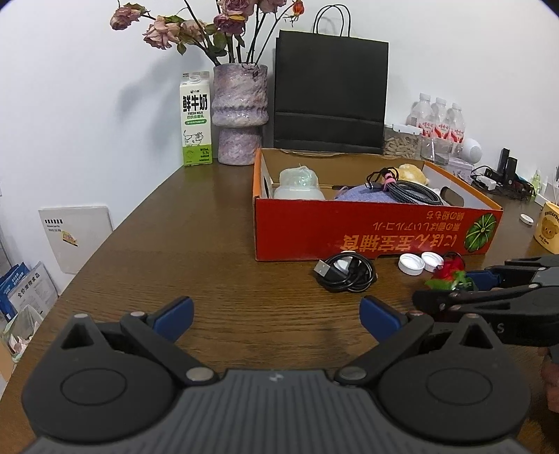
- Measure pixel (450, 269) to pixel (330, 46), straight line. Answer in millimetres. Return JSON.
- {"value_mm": 528}
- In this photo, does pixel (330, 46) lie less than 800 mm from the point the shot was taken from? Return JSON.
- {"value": true}
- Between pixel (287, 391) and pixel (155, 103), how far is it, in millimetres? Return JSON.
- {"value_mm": 780}
